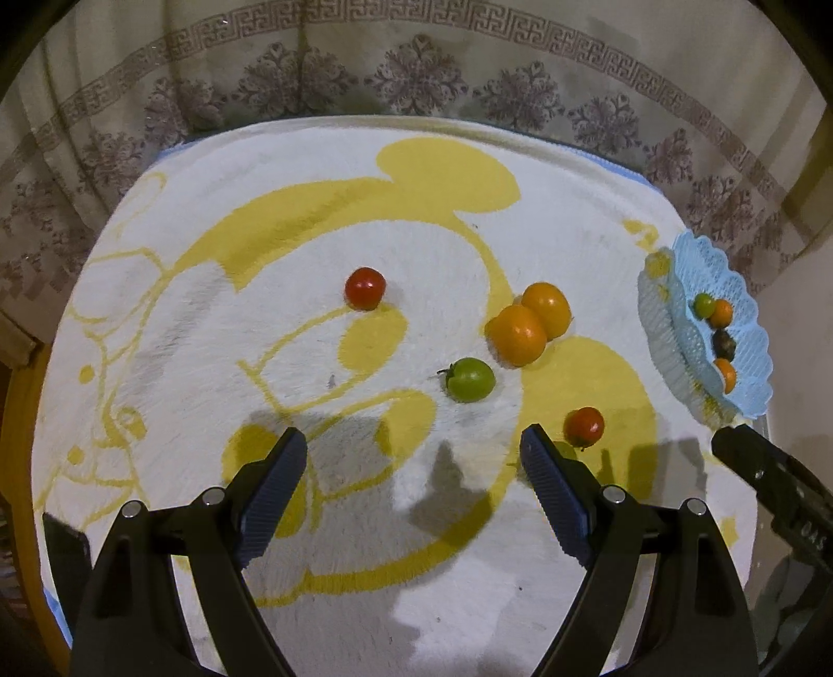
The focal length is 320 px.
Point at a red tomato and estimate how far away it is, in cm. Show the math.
Location: (366, 288)
Edge pixels: (354, 309), (374, 269)
Apparent span = √((374 - 354)² + (309 - 269)²) = 45 px
True span ≈ 3.1 cm
Distance = focal length · true span / apparent span = 320 · 3.1 / 45 = 22.0 cm
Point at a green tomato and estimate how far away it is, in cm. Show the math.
Location: (470, 379)
Edge pixels: (445, 392), (491, 369)
Apparent span = √((491 - 445)² + (392 - 369)²) = 51 px
True span ≈ 3.3 cm
Distance = focal length · true span / apparent span = 320 · 3.3 / 51 = 20.7 cm
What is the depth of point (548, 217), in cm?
28.8
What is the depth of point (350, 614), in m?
0.14
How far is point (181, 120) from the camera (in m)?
0.30
